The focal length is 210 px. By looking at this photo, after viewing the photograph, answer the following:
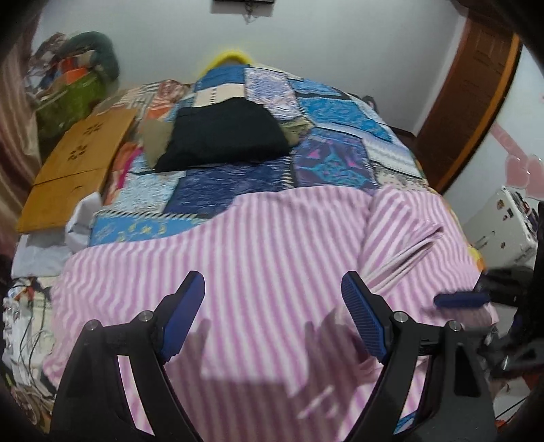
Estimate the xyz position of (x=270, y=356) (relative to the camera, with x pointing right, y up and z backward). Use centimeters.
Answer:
(-0.2, -10.9, -14.3)

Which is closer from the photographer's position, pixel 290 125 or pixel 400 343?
pixel 400 343

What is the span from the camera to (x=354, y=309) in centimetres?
9.1

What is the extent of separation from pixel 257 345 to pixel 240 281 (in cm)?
6.7

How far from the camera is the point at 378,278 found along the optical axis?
16.7 cm

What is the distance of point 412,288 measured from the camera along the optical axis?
0.166 meters

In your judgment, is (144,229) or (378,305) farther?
(144,229)

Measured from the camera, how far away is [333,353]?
14.1cm

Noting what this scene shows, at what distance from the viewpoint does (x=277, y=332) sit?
16.3cm

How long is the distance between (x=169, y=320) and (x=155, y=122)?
47.9 centimetres

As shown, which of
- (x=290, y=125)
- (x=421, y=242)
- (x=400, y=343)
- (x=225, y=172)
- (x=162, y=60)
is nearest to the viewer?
(x=400, y=343)

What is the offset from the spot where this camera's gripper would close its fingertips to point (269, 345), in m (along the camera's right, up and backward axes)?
(-0.003, -0.069, -0.020)

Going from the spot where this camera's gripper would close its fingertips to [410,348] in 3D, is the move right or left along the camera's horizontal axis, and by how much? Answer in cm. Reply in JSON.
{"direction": "right", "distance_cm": 4.8}

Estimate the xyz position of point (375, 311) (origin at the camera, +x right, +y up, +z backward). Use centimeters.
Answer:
(4.3, -3.9, -7.5)

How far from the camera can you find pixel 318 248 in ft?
0.724

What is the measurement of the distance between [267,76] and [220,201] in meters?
0.605

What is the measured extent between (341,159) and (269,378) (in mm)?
393

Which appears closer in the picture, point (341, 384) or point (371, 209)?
point (341, 384)

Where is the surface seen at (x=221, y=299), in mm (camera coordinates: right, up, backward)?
(-48, -75, -183)

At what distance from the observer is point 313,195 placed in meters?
0.266

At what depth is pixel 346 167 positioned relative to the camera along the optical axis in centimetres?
39.4

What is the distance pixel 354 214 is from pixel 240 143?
23.8 centimetres

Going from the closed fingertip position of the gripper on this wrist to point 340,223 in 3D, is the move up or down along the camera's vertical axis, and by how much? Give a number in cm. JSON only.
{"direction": "up", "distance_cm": 3.0}

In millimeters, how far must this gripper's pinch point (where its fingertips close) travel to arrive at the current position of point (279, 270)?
78

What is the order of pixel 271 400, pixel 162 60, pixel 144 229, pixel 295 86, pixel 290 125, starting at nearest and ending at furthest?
pixel 271 400, pixel 144 229, pixel 290 125, pixel 295 86, pixel 162 60

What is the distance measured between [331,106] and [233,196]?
0.511 metres

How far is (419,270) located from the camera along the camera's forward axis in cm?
18.0
